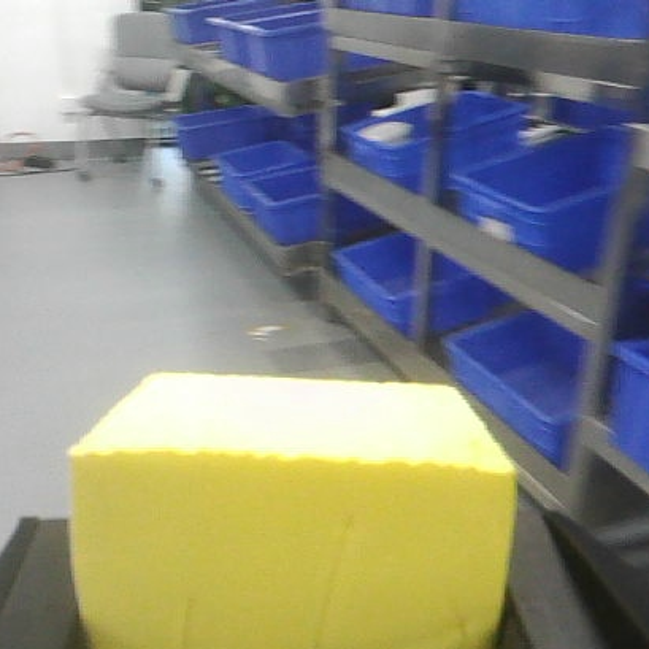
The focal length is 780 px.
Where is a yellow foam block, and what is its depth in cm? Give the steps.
Pixel: (291, 573)
Edge pixels: (73, 567), (506, 567)
Apparent span = 506 − 73 = 433 px
Physical span ≈ 4.9 cm
Depth = focal length × physical span / apparent span = 780 × 4.9 / 433 = 8.8 cm
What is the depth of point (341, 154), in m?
2.435
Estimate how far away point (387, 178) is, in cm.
216.7
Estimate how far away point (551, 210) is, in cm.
154.4
